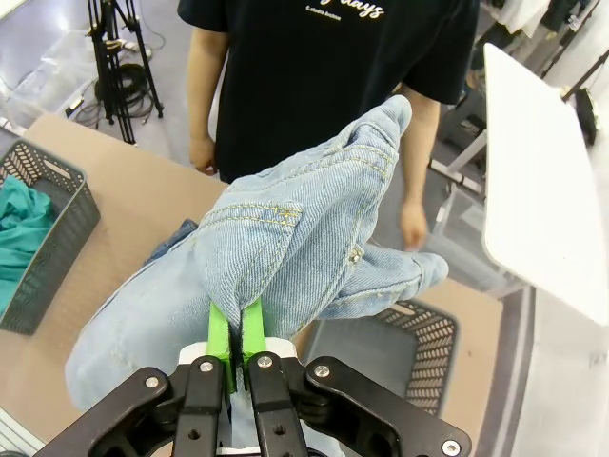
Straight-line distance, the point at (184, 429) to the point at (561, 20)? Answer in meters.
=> 3.27 meters.
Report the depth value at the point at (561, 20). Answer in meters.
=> 1.81 meters.
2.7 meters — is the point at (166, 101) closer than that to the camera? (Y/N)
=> Y.
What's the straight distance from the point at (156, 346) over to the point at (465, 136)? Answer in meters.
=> 2.38 meters.
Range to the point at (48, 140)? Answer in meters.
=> 0.61 meters.
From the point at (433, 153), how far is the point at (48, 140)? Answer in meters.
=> 2.04 meters.
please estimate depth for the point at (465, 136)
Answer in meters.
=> 2.10 meters.
